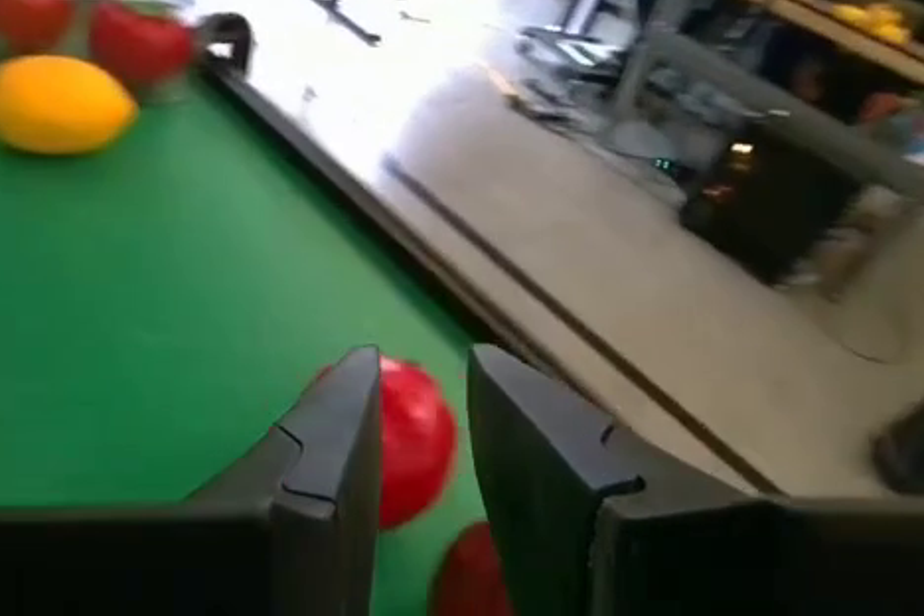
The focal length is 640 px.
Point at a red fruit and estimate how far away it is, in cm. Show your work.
Location: (411, 437)
Opposite edges: (418, 366), (418, 514)
Span in the image = 514 - 366 = 148 px
True span ≈ 5.7 cm
Depth = focal length × true span / span in the image = 640 × 5.7 / 148 = 24.6 cm
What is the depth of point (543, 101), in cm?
326.5
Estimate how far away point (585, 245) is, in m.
2.33
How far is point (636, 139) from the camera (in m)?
3.28
